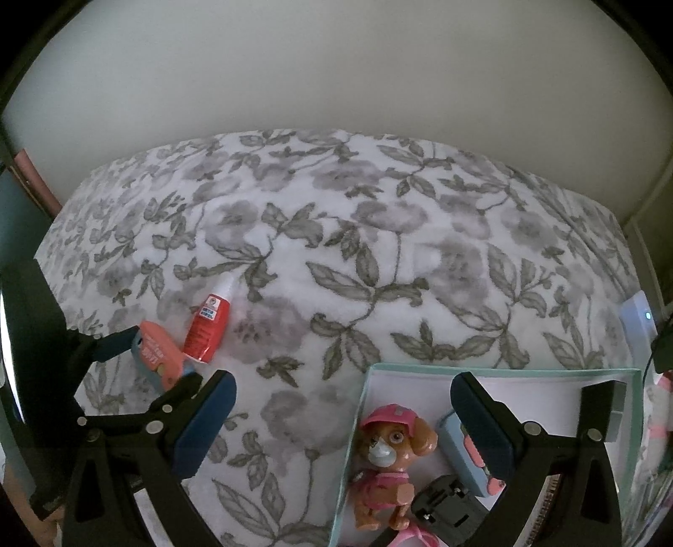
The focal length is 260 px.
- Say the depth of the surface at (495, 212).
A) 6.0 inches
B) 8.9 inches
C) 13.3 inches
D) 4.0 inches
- B
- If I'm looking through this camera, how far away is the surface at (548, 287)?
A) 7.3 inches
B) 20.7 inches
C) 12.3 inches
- A
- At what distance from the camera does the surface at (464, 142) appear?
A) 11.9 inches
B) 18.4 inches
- A
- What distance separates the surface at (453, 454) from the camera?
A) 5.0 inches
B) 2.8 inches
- A
